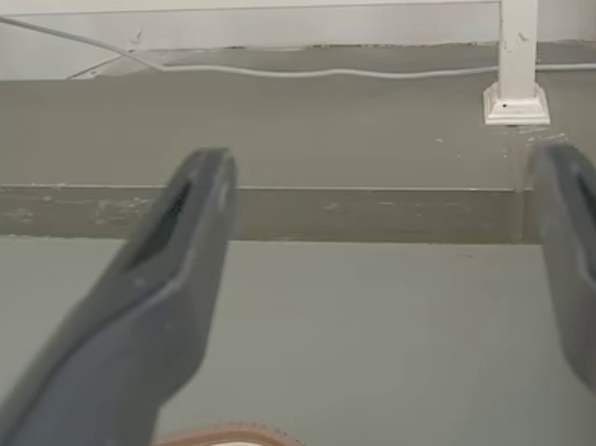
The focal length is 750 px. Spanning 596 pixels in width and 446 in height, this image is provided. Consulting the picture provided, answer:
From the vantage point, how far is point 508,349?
68.6 centimetres

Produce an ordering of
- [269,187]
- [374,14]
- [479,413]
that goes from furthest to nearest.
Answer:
1. [374,14]
2. [269,187]
3. [479,413]

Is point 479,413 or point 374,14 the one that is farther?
point 374,14

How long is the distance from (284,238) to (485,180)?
0.746ft

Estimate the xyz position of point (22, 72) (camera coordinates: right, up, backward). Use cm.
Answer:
(-40.1, 22.0, -109.3)

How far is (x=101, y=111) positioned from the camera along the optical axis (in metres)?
0.981

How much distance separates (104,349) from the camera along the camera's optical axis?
0.078m

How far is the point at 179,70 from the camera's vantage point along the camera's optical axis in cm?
105.6

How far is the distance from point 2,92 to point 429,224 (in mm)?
646

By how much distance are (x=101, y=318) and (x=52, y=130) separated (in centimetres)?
93.2

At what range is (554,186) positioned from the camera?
0.321ft

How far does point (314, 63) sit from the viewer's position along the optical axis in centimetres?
101.1

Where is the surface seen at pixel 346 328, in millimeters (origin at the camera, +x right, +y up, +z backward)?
(47, -98, -731)

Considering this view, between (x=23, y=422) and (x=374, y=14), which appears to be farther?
(x=374, y=14)

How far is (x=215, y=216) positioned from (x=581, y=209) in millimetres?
46

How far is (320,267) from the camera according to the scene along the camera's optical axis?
0.802 meters

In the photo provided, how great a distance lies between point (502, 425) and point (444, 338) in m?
0.100

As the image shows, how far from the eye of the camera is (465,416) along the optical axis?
64.0 cm

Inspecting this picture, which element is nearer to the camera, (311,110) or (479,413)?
(479,413)

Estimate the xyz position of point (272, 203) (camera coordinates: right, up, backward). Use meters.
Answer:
(-0.027, 0.022, -0.807)

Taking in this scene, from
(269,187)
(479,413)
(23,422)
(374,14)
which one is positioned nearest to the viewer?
(23,422)

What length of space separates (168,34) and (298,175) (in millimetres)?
412

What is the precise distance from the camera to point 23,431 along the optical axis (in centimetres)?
7.0
